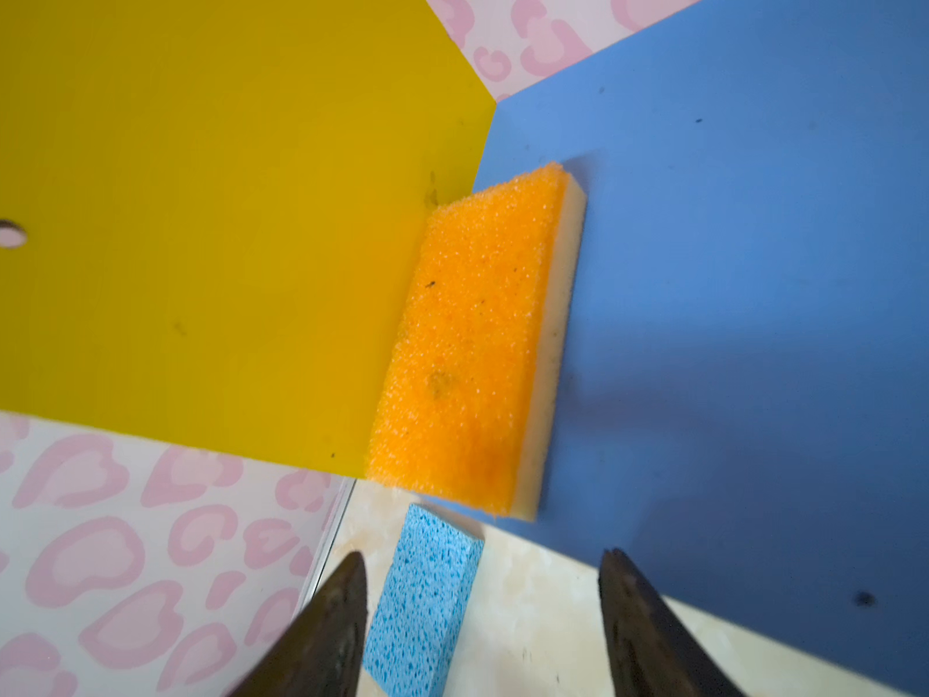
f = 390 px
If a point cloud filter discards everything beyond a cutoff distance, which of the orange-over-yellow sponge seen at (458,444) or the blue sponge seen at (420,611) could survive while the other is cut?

the orange-over-yellow sponge

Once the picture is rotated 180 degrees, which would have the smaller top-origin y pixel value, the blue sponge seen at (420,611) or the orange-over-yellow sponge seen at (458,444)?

the blue sponge

